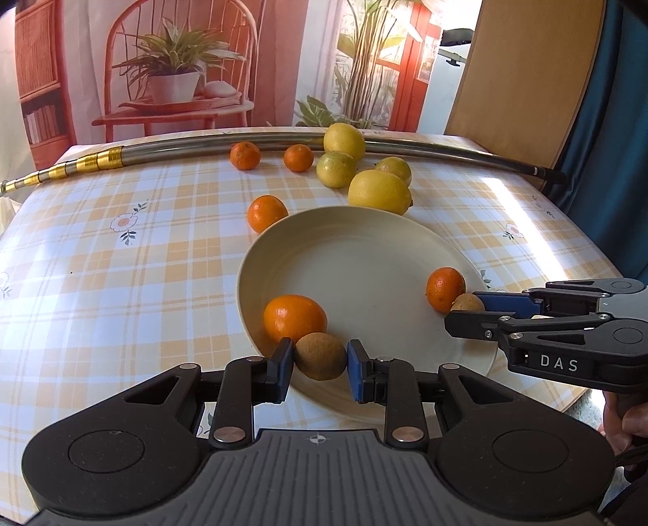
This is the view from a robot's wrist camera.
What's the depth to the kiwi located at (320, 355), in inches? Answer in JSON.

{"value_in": 5.3}

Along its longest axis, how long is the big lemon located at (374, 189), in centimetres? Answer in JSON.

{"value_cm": 6.1}

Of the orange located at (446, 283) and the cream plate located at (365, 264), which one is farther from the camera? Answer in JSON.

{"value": "cream plate"}

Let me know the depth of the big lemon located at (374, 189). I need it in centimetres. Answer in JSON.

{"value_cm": 27.7}

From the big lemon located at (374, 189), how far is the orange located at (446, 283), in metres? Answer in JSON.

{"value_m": 0.116}

